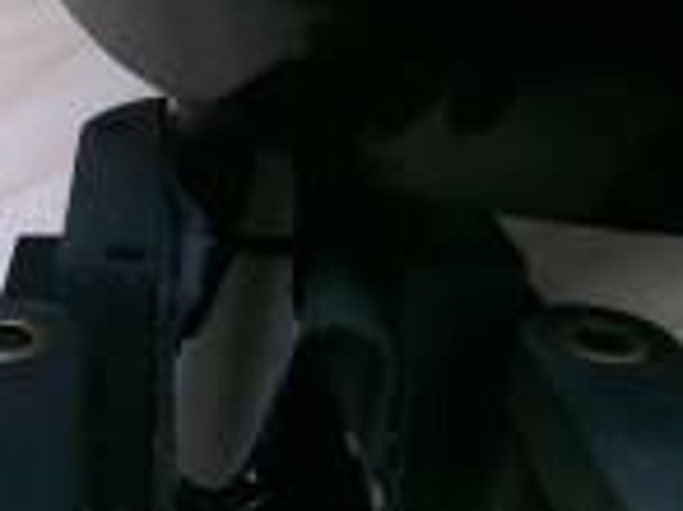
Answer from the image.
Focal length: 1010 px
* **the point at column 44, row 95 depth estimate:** 0.183 metres
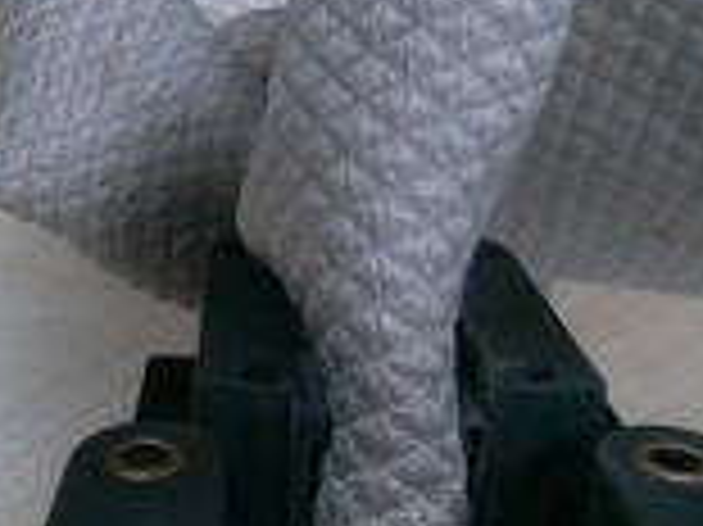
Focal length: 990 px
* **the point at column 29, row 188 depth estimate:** 0.116 metres
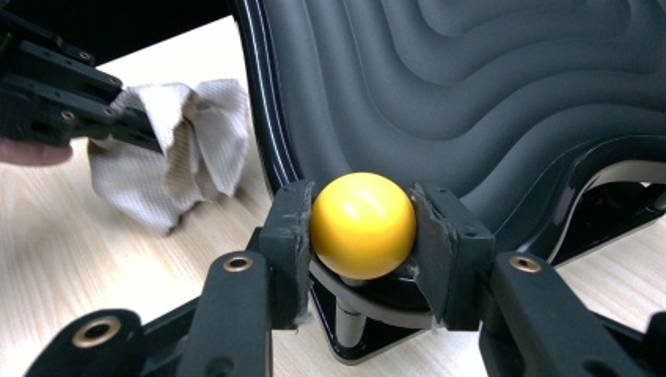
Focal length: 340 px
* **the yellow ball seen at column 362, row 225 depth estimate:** 0.090 metres
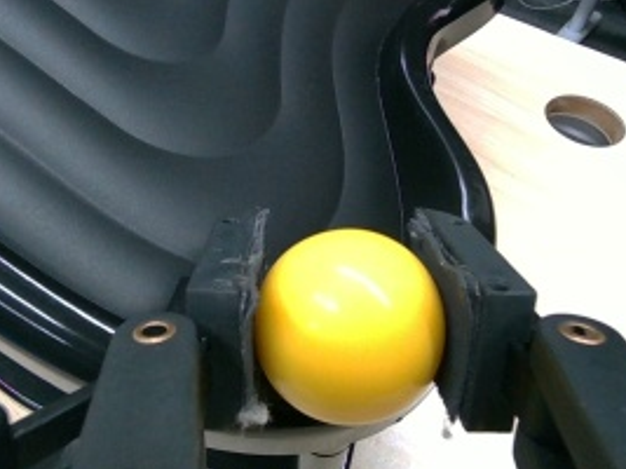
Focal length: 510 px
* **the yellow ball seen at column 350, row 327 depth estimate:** 0.080 metres
